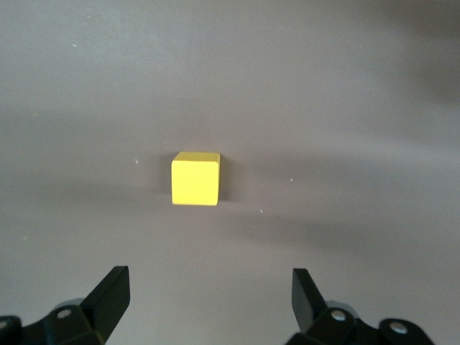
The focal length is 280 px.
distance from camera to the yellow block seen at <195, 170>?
Around 0.294 m.
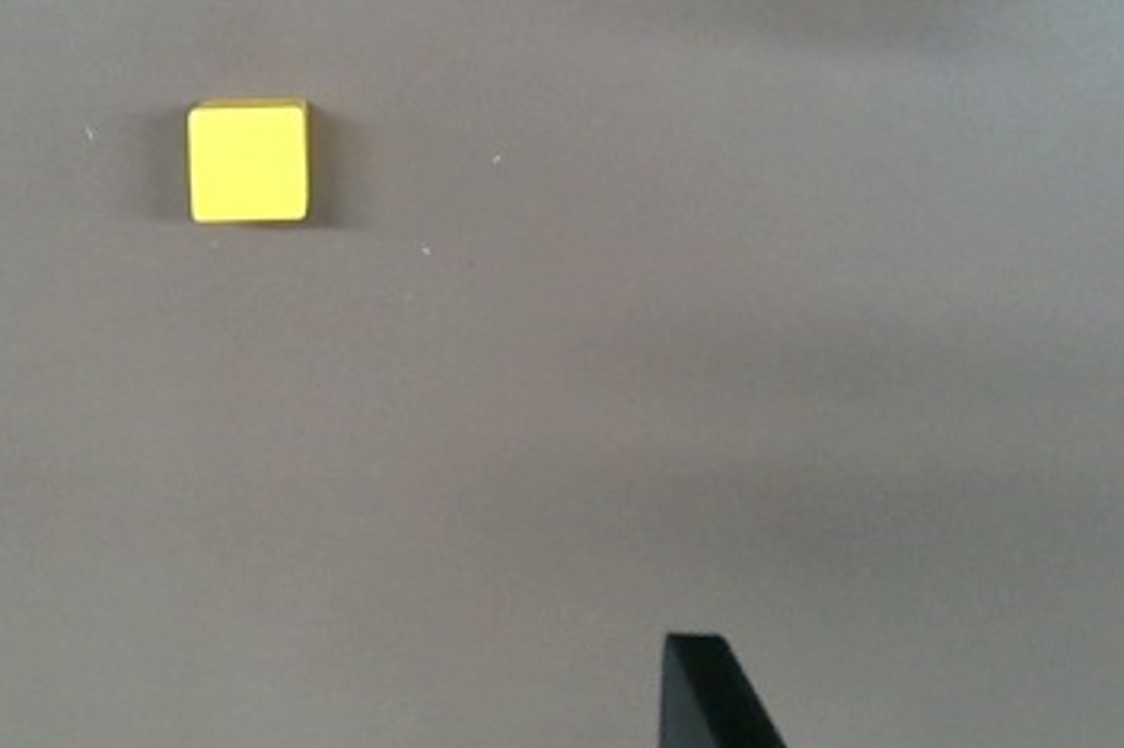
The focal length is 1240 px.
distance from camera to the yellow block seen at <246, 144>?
Around 0.533 m.
